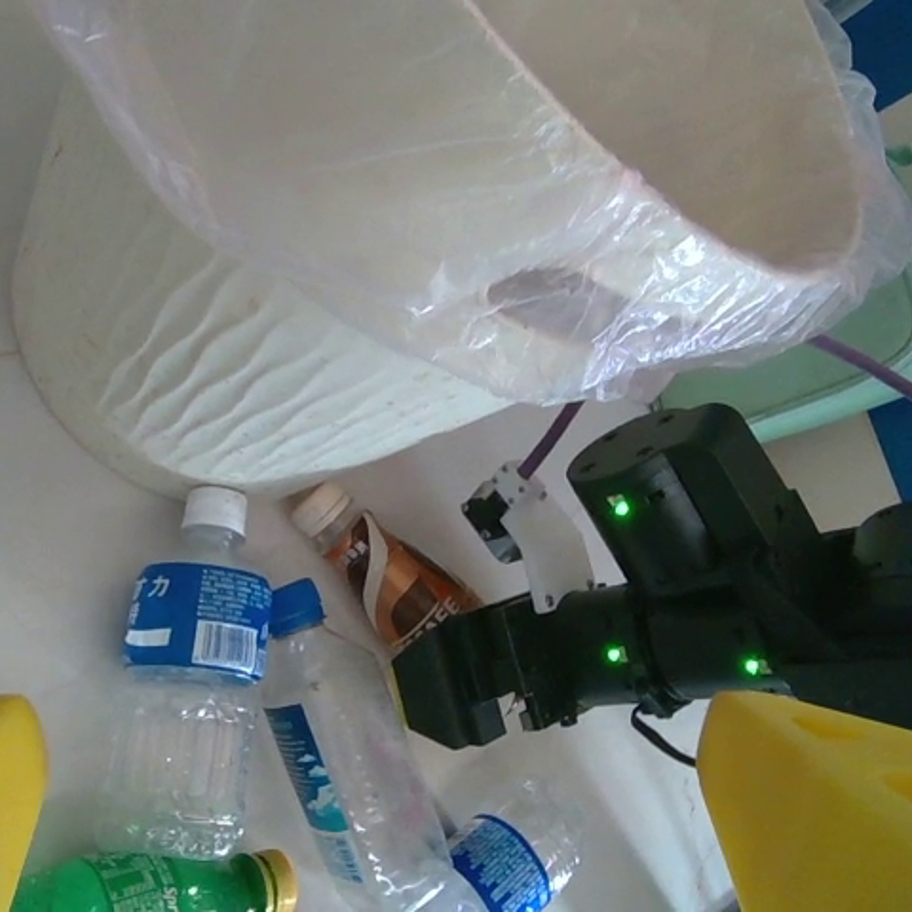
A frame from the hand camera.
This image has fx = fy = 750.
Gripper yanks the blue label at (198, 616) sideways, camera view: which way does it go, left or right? Right
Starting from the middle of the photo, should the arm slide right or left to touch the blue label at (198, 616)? Left
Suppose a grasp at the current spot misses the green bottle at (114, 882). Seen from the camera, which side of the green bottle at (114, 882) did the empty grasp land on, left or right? Right
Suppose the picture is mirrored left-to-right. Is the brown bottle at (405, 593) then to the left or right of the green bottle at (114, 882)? Left
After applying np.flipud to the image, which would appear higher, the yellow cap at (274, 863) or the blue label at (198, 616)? The yellow cap
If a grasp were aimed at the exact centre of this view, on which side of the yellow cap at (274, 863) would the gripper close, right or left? Right
